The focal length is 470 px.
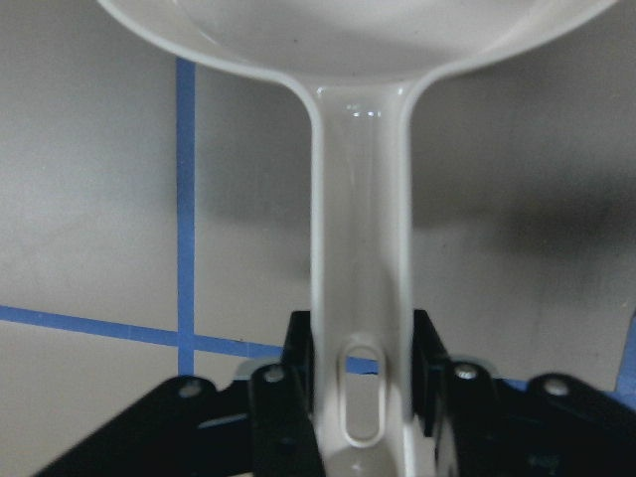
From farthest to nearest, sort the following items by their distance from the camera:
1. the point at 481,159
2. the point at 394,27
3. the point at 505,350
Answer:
1. the point at 505,350
2. the point at 481,159
3. the point at 394,27

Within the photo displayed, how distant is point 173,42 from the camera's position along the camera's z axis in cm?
18.1

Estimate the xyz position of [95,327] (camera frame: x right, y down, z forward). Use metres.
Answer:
(-0.132, 0.052, 0.266)

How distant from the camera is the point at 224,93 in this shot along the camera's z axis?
0.747ft

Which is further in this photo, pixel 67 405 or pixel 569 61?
pixel 67 405

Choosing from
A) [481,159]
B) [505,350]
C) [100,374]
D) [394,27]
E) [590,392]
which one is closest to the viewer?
[590,392]

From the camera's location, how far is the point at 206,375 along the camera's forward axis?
0.27m

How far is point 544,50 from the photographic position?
0.21 metres

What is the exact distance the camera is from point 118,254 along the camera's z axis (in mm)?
254

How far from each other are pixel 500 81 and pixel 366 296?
0.409 feet

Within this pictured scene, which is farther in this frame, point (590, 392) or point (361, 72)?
point (361, 72)

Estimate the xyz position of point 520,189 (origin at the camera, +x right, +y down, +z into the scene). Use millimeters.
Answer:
(93, -22, 222)

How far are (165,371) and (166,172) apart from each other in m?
0.12

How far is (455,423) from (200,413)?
0.172 ft

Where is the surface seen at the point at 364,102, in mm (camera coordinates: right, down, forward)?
(13, -45, 157)

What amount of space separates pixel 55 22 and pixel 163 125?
0.07 metres

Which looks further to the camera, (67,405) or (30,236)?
(67,405)

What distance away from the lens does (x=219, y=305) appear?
254 mm

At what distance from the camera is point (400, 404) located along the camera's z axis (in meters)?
0.14

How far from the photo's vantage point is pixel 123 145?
0.786ft

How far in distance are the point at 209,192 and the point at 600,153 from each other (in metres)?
0.19

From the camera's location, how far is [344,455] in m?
0.15

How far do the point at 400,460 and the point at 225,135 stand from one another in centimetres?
16.6
